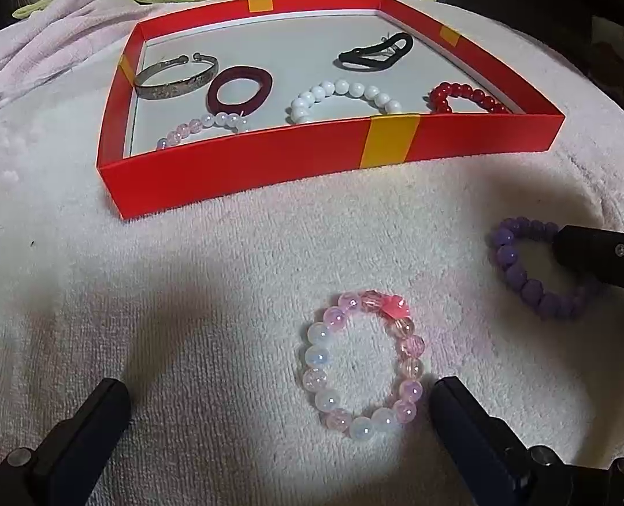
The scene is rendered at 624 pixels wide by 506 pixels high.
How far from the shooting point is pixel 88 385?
10.1cm

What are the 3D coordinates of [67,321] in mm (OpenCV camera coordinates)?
(-98, 26, 116)

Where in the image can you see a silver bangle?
[175,78]

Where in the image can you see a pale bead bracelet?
(201, 125)

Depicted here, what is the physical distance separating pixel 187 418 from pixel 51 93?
0.34 meters

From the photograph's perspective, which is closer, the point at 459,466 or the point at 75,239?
the point at 459,466

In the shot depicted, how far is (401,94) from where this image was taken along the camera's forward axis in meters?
0.21

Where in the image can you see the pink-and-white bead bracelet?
(363, 364)

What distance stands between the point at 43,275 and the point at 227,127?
0.402 ft

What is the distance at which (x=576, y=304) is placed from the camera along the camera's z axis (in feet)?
0.41

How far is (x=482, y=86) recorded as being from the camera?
0.24 metres

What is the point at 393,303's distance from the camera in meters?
0.12

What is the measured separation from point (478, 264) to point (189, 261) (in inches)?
4.64

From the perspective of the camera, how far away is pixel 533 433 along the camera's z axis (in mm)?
95

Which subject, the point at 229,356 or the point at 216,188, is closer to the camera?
the point at 229,356

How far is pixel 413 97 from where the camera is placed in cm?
20.9

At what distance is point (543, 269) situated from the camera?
13.6cm

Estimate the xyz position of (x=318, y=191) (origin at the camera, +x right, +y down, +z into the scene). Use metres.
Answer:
(0.003, -0.028, 0.158)

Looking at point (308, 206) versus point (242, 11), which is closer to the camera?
point (308, 206)

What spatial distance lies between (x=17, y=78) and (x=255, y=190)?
43.1 cm
